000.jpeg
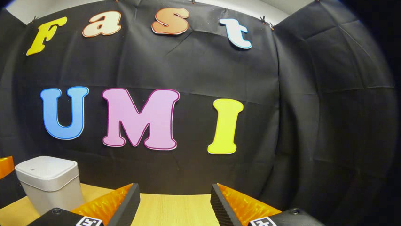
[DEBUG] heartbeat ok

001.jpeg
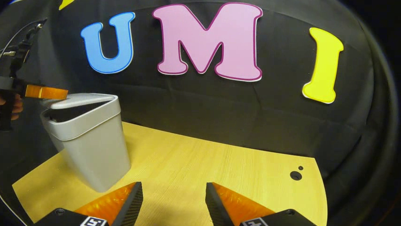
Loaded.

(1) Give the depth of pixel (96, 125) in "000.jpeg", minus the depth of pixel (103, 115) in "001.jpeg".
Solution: 28.4 cm
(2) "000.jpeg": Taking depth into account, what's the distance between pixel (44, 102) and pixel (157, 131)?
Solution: approximately 71.0 cm
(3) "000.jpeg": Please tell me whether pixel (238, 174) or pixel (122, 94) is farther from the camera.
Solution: pixel (238, 174)
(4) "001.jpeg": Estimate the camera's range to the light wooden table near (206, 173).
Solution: approximately 48.7 cm
